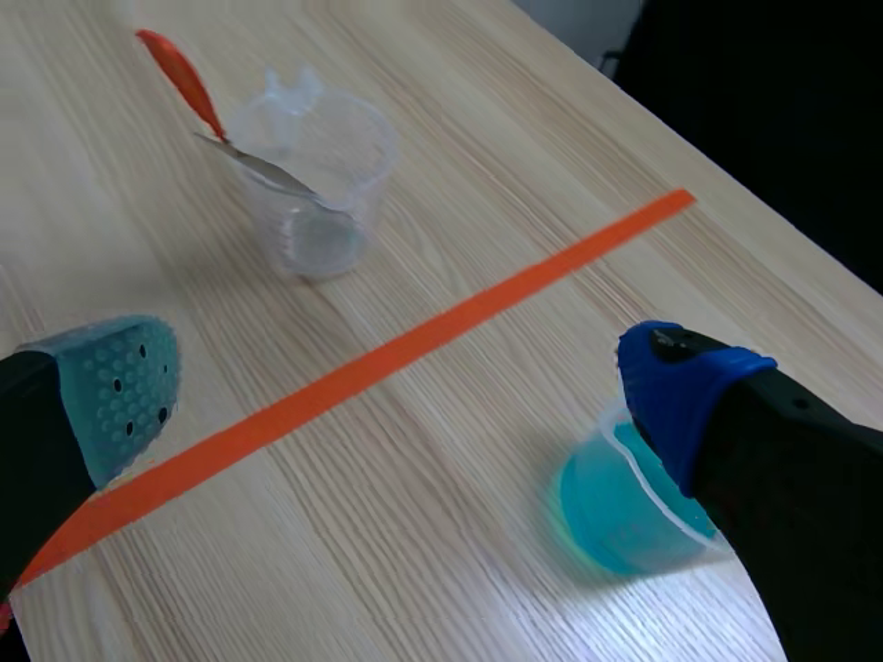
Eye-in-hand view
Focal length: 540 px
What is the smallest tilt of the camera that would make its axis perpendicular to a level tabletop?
about 34°

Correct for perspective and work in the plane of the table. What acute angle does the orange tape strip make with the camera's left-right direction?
about 37°

